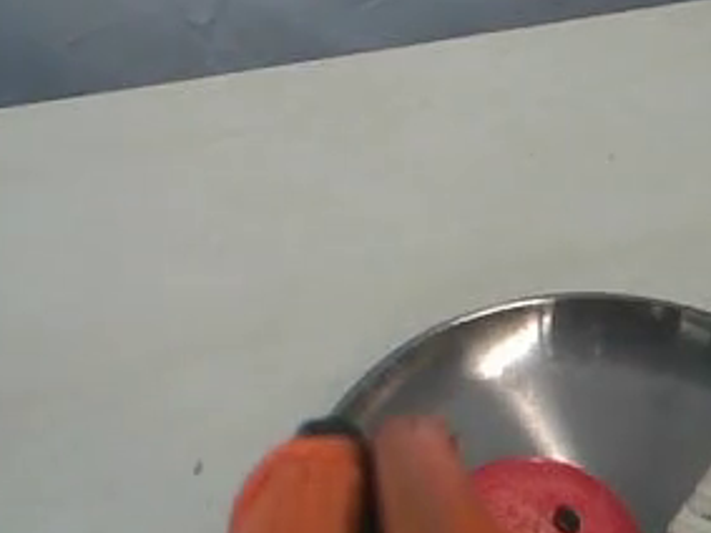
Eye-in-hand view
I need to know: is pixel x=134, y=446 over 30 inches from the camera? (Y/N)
N
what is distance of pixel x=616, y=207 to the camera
24.2 inches
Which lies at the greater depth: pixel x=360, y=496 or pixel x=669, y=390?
Pixel x=669, y=390
